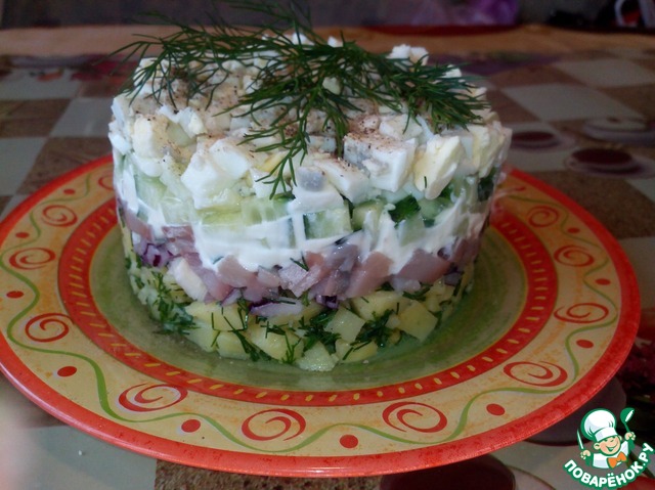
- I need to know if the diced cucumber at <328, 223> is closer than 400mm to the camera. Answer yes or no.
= yes
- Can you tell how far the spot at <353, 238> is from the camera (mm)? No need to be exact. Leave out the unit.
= 276
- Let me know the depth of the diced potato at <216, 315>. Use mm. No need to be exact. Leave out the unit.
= 290
